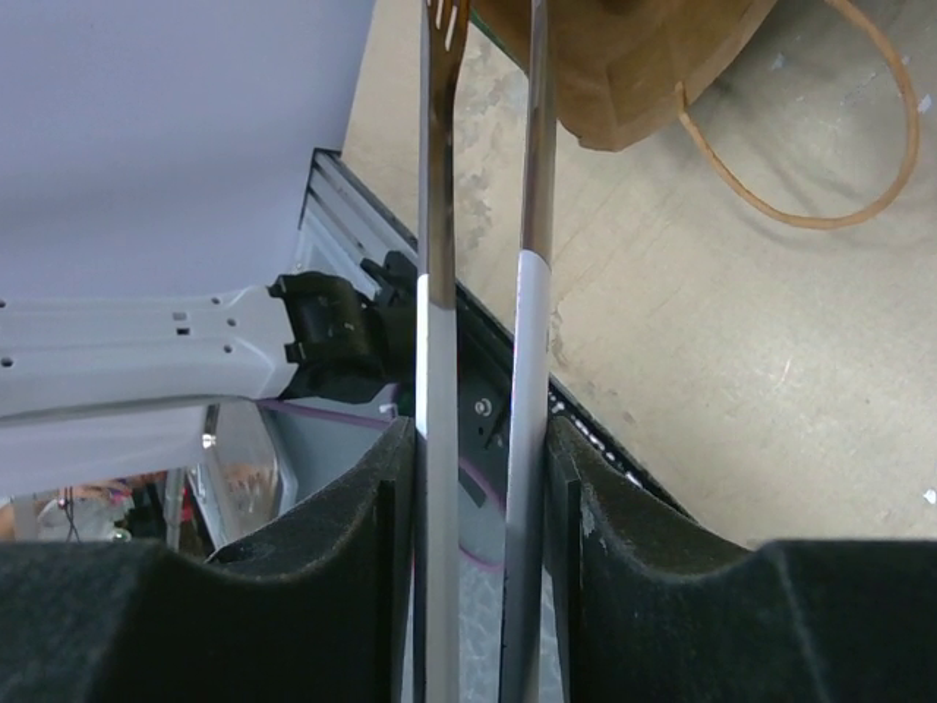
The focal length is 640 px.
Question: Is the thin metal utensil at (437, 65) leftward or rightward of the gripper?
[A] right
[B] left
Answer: [B]

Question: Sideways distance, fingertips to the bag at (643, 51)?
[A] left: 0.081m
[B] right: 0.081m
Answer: [B]

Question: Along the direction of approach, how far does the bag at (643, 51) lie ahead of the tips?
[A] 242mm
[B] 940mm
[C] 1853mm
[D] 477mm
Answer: [A]

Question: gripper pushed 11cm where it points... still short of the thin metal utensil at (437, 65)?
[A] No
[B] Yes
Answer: [A]

